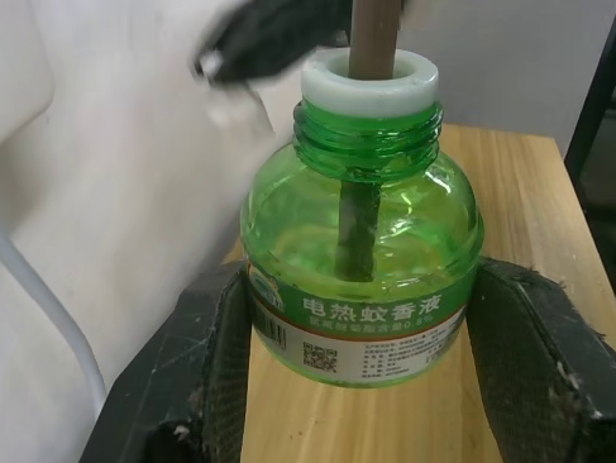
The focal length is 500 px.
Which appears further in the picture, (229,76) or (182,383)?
(229,76)

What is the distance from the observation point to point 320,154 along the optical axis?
76mm

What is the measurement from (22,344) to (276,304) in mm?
176

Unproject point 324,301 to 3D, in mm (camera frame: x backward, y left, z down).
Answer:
(-77, -2, 11)

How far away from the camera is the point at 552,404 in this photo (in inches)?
2.47

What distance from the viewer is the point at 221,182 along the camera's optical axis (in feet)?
1.226

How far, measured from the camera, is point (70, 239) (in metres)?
0.229

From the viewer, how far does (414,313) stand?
3.02 inches

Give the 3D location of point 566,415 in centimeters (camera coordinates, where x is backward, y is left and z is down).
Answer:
(-6.0, -3.1, 2.2)

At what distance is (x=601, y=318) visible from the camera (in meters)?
0.310

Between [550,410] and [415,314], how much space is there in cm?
2.3

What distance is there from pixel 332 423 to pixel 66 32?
21.5 cm

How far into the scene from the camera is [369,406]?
0.260 meters

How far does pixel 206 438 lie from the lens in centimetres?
6.1

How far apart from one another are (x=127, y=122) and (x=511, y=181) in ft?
1.083

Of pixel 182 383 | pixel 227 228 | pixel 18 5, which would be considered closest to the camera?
pixel 182 383

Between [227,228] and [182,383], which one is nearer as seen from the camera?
[182,383]

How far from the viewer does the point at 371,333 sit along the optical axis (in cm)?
7.8

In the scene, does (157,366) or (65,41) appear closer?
(157,366)

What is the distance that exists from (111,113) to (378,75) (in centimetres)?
20.1

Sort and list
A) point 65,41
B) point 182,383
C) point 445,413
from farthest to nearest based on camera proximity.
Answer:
point 445,413 > point 65,41 > point 182,383

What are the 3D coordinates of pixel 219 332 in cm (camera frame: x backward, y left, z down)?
(-7.1, 1.3, 1.4)
